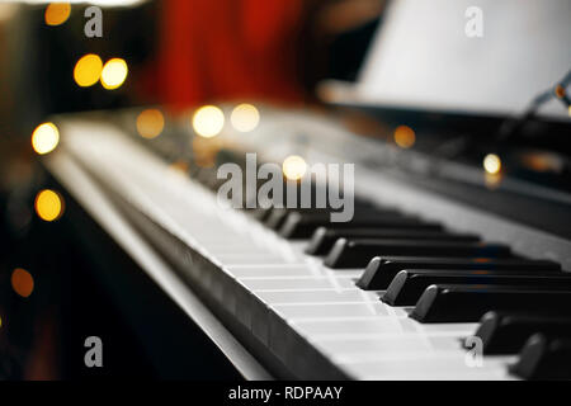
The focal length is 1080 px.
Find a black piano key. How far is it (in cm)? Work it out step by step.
Location: (397, 264)
Endpoints: (362, 274), (557, 264)
Size in the image = √((557 - 362)² + (274 - 264)²) = 195 px
Actual size ≈ 7.8 cm
Distance from the camera = focal length × actual size / size in the image = 1080 × 7.8 / 195 = 43.2 cm
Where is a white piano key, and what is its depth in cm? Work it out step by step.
Location: (428, 368)
Endpoints: (340, 363), (505, 368)
Size in the image = √((505 - 340)² + (368 - 363)²) = 165 px
Actual size ≈ 5.1 cm
Distance from the camera = focal length × actual size / size in the image = 1080 × 5.1 / 165 = 33.4 cm
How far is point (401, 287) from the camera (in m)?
0.404
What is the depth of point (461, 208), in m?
0.553
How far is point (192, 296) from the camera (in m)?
0.508
